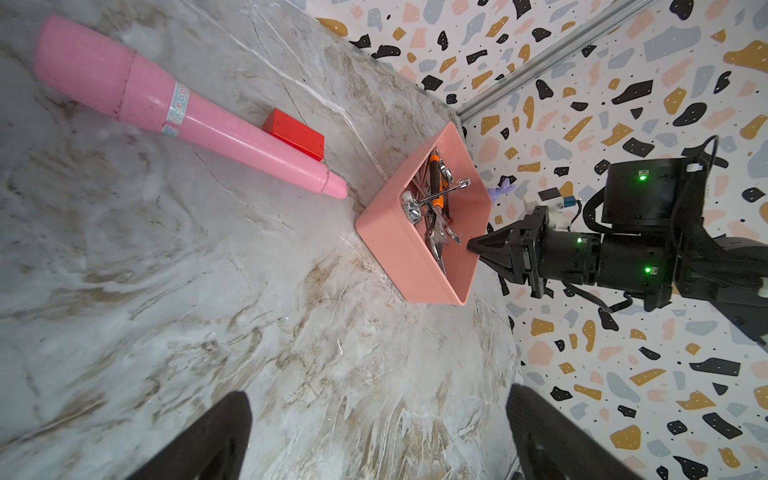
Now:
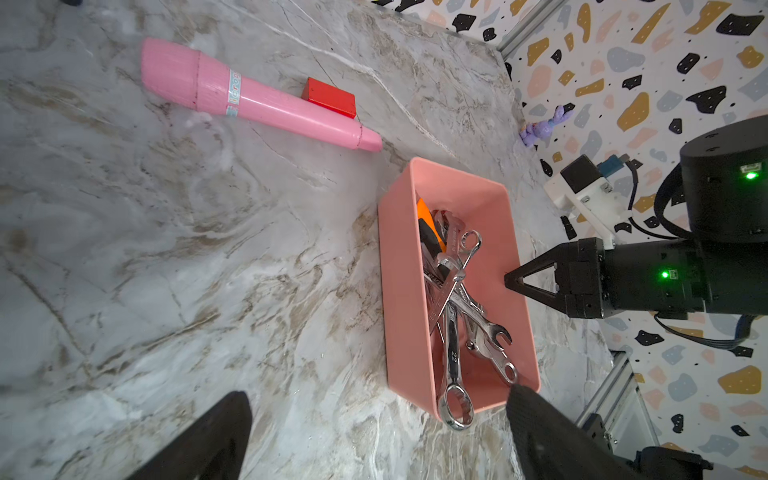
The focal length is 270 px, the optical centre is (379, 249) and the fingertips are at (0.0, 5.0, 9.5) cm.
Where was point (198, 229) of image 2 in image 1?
[91, 279]
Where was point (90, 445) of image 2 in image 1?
out of view
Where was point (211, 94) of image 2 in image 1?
[143, 107]
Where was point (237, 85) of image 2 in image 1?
[183, 102]
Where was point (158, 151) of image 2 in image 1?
[44, 163]
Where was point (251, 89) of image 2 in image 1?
[202, 110]
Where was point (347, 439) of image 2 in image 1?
out of view
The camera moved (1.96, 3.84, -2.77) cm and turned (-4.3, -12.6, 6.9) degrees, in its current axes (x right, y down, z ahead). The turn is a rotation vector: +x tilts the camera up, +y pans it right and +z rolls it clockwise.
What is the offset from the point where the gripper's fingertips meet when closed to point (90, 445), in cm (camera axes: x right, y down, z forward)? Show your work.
In image 1: out of view, so can't triangulate
Estimated depth ≈ 17.5 cm
Right of the camera ≈ -18.9 cm
Down from the camera ≈ 12.0 cm
From the fingertips = (right, down, depth) - fingertips = (-18.9, 12.0, 17.5) - (0.0, 5.0, 9.5) = (-18.9, 7.0, 8.0) cm
If I closed now, would that point be between the fingertips? no
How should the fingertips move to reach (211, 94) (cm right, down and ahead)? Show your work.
In image 1: (143, 107)
Lens distortion: small, but non-square pixels can throw off triangulation
Estimated depth ≈ 22.7 cm
Right of the camera ≈ -14.2 cm
Down from the camera ≈ -12.2 cm
From the fingertips = (right, down, depth) - fingertips = (-14.2, -12.2, 22.7) - (0.0, 5.0, 9.5) = (-14.2, -17.2, 13.2) cm
If I closed now, would that point be between the fingertips? no
